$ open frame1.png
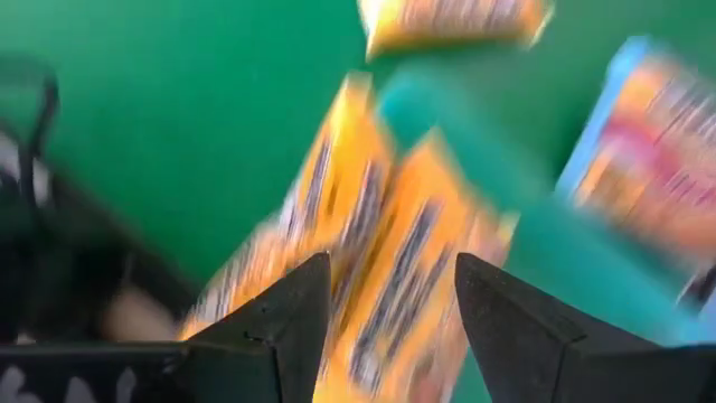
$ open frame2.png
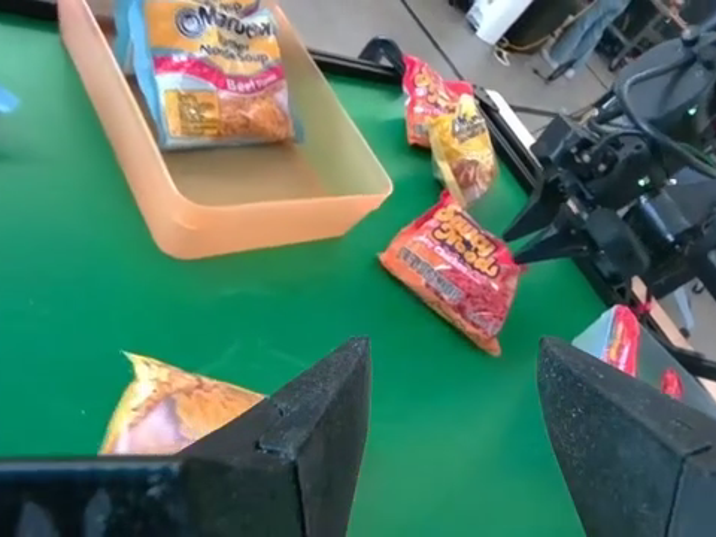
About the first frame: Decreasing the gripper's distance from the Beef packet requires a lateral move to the right.
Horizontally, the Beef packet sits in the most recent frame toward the left.
